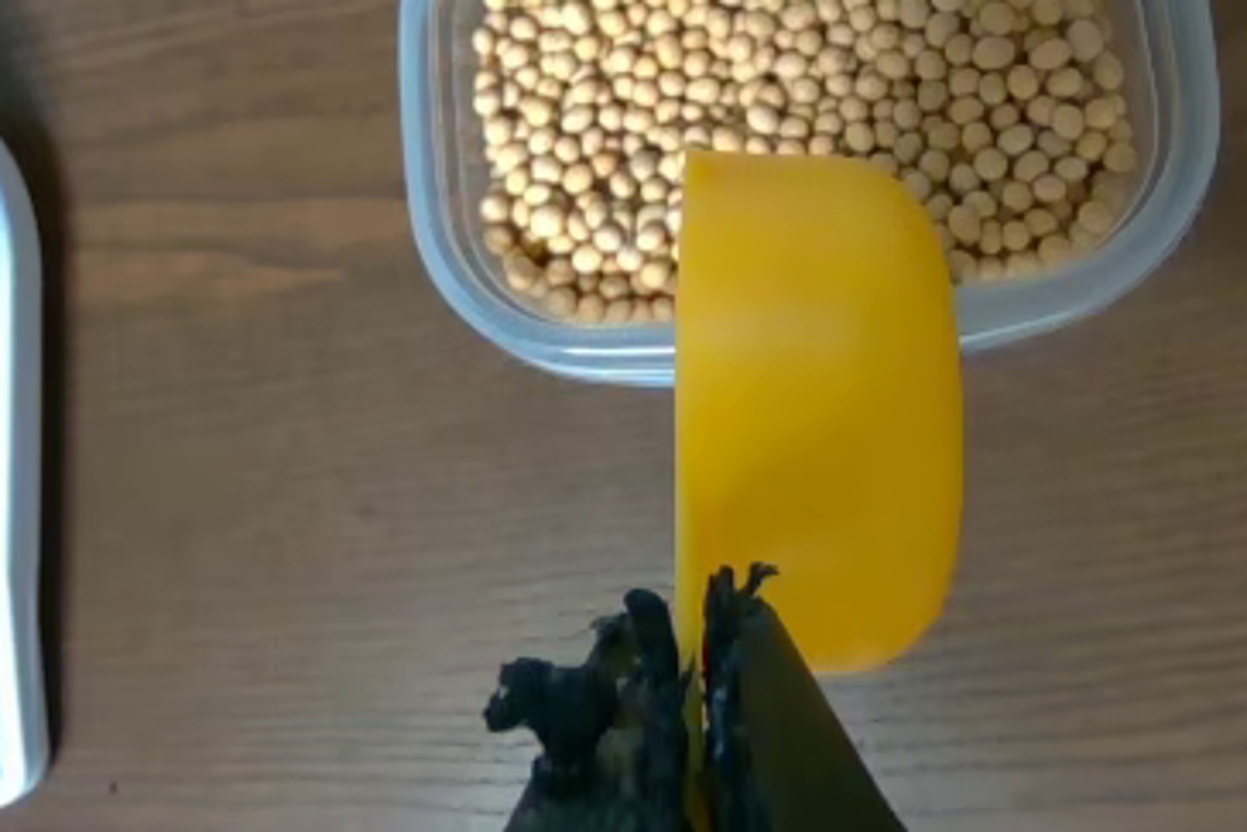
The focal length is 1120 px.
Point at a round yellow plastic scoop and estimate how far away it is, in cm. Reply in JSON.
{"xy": [817, 330], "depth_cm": 11.5}
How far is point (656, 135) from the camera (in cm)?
25.0
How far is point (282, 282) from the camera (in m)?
0.318
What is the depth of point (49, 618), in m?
0.321
